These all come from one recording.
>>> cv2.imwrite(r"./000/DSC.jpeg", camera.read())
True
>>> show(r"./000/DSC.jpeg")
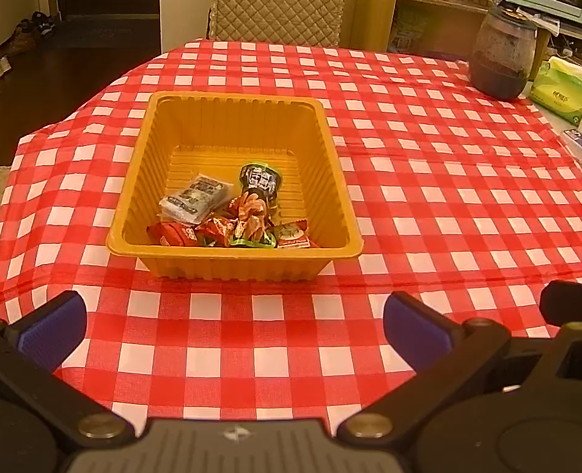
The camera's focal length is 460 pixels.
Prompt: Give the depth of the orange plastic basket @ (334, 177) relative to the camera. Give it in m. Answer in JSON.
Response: {"estimate_m": 0.46}

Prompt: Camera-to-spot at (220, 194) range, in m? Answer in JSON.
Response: {"estimate_m": 0.48}

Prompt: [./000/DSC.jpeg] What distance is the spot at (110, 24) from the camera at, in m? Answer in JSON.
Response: {"estimate_m": 2.81}

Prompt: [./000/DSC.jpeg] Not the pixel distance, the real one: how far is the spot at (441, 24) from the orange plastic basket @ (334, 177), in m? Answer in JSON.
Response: {"estimate_m": 1.45}

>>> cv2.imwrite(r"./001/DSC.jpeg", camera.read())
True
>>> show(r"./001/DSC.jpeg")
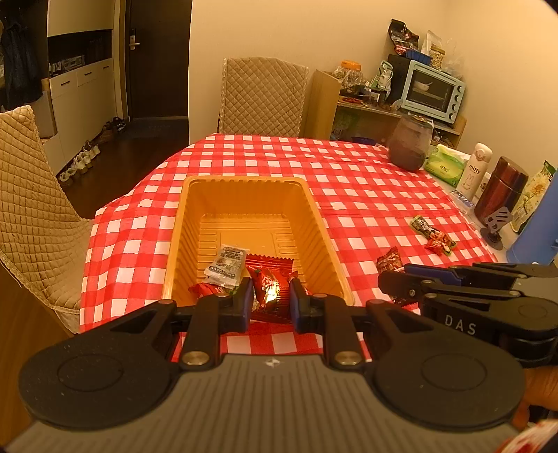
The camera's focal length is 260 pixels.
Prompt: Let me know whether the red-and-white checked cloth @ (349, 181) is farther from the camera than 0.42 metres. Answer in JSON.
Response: {"estimate": true}

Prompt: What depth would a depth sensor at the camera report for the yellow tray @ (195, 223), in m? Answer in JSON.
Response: {"estimate_m": 0.42}

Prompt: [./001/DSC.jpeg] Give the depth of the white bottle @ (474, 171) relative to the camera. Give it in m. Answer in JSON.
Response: {"estimate_m": 0.59}

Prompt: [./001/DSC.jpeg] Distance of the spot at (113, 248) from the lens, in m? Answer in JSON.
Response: {"estimate_m": 0.38}

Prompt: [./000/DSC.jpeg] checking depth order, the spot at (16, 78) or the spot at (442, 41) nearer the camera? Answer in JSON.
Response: {"estimate": "spot at (442, 41)"}

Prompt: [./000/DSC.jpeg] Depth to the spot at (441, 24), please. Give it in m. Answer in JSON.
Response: {"estimate_m": 1.57}

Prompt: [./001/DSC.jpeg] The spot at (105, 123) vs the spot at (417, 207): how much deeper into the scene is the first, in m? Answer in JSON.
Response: {"estimate_m": 1.80}

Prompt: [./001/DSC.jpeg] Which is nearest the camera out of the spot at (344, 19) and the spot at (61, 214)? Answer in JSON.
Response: {"estimate": "spot at (61, 214)"}

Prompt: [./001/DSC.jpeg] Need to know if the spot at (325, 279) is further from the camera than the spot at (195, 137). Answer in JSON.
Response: {"estimate": false}

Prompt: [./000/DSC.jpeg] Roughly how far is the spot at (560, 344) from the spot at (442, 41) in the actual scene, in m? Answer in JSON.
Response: {"estimate_m": 1.79}

